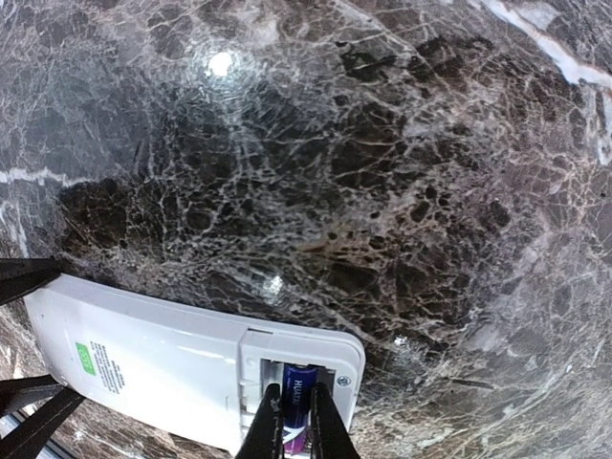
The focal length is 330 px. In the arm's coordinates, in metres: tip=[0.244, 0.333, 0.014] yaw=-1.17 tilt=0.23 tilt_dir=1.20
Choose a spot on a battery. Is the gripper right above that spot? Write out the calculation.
Battery: pixel (298, 378)
Going straight down, the gripper lands at: (298, 396)
Error right in the image ≈ 0.002 m
Error up in the image ≈ 0.011 m
Image right, in the arm's axes = (cos(yaw), sin(yaw)) = (cos(-1.17), sin(-1.17)) = (0.390, -0.921)
Image up, in the arm's axes = (-sin(yaw), cos(yaw)) = (0.921, 0.390)
Move = error right × image right + error up × image up = 0.002 × (0.390, -0.921) + 0.011 × (0.921, 0.390) = (0.011, 0.002) m
New position = tip + move = (0.244, 0.333) + (0.011, 0.002) = (0.255, 0.335) m
Length of the move = √(0.011² + 0.002²) = 0.011 m
Lined up (within 0.02 m)? 0.011 < 0.02, so yes
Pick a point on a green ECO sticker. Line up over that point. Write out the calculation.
Green ECO sticker: pixel (83, 353)
Going straight down, the gripper lands at: (298, 396)
Error right in the image ≈ -0.083 m
Error up in the image ≈ 0.002 m
Image right, in the arm's axes = (cos(yaw), sin(yaw)) = (cos(-1.17), sin(-1.17)) = (0.390, -0.921)
Image up, in the arm's axes = (-sin(yaw), cos(yaw)) = (0.921, 0.390)
Move = error right × image right + error up × image up = -0.083 × (0.390, -0.921) + 0.002 × (0.921, 0.390) = (-0.031, 0.077) m
New position = tip + move = (0.244, 0.333) + (-0.031, 0.077) = (0.213, 0.410) m
Length of the move = √((-0.031)² + 0.077²) = 0.083 m
Lined up to begin with (within 0.02 m)? 0.083 ≥ 0.02, so no
